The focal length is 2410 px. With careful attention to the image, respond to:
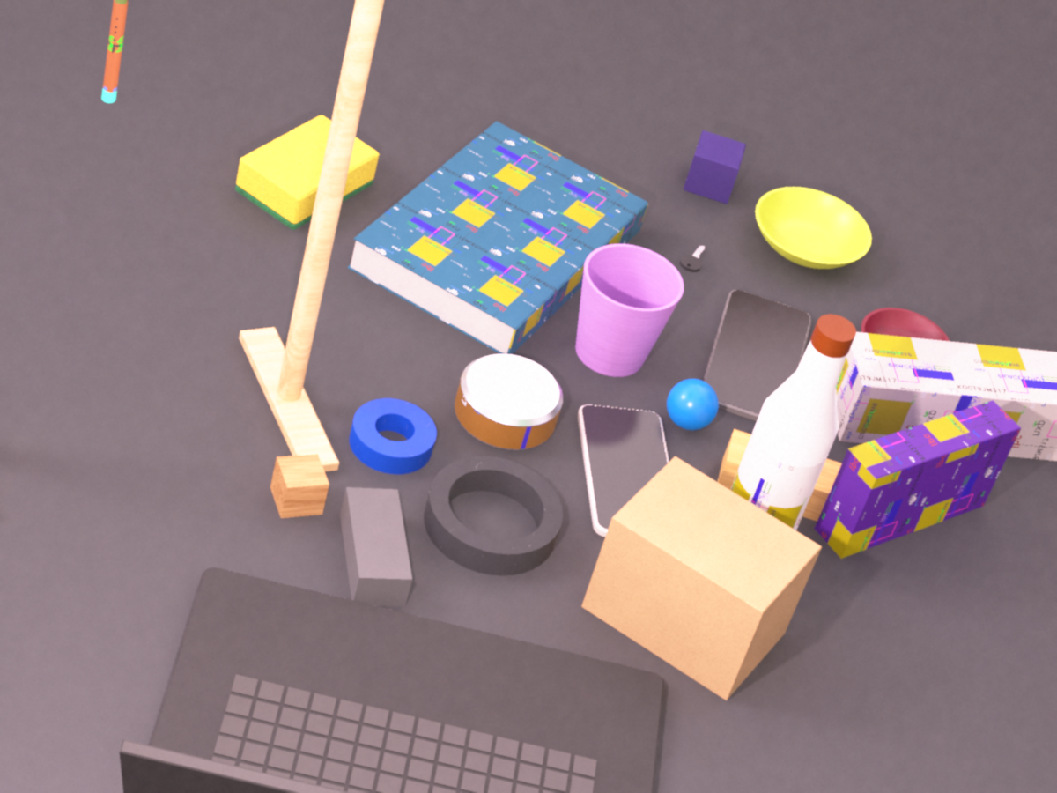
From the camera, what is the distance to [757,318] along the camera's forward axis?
2.132 meters

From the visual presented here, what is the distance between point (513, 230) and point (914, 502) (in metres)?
0.431

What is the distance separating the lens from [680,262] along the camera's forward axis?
217.7 cm

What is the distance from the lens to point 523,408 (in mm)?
1936

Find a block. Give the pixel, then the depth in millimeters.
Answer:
(375, 546), 1794 millimeters

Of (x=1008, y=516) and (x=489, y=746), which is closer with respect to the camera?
(x=489, y=746)

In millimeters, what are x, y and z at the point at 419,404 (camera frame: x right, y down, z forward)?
(-89, 7, 1965)

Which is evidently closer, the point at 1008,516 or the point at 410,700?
the point at 410,700

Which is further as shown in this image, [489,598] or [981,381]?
[981,381]

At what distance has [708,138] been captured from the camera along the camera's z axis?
225.8 cm

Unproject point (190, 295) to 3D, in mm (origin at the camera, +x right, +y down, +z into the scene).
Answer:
(-281, -84, 2002)

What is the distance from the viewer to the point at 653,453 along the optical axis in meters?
1.971

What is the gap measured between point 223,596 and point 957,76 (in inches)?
44.47

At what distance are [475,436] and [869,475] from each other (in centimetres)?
31.7

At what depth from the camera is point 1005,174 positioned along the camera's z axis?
2.404m

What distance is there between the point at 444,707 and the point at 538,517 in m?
0.222

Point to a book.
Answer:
[496,237]

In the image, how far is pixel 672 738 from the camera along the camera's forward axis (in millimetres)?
1759

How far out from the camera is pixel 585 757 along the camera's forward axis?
171.2cm
